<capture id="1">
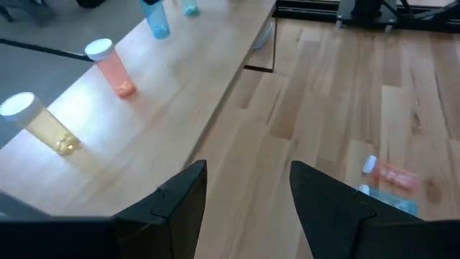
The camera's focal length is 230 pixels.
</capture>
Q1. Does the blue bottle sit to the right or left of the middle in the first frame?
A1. left

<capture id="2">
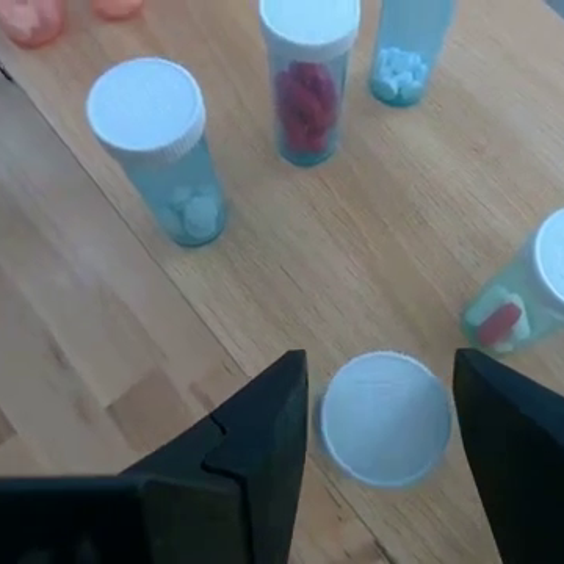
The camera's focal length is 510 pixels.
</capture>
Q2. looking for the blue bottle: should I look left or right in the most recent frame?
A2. right

